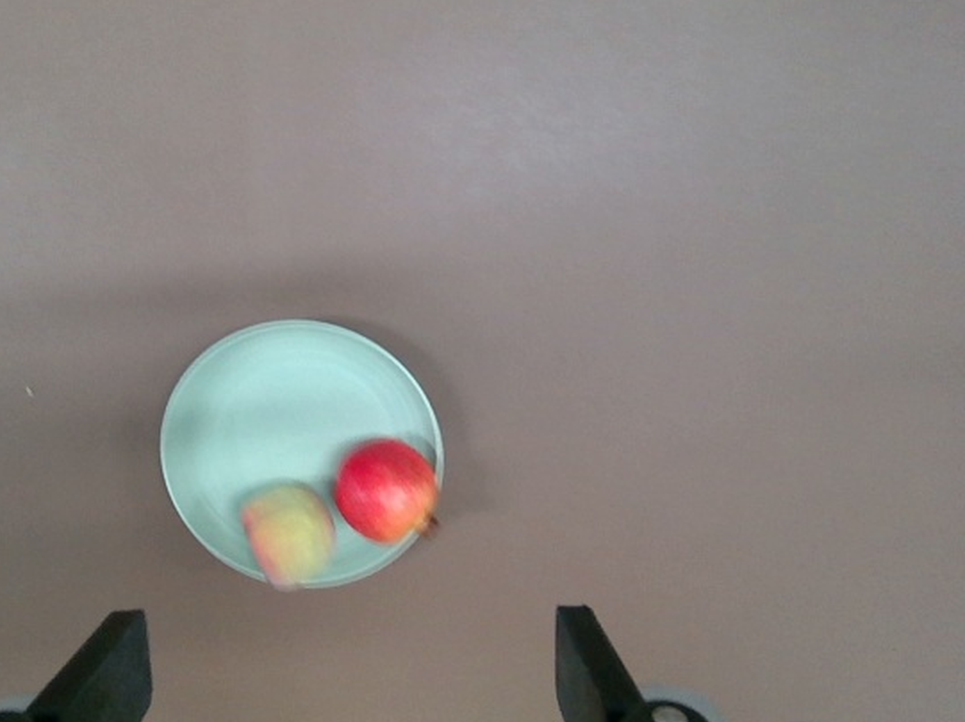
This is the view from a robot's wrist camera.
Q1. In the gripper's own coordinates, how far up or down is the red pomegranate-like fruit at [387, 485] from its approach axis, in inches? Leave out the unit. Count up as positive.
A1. -2.7

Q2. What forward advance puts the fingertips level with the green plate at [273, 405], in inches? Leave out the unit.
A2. 15.9

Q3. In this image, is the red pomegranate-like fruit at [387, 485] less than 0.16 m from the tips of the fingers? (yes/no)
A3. no

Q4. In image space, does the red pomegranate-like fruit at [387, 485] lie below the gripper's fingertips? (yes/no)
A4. no

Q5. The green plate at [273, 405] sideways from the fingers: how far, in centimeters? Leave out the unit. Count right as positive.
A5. -8.8

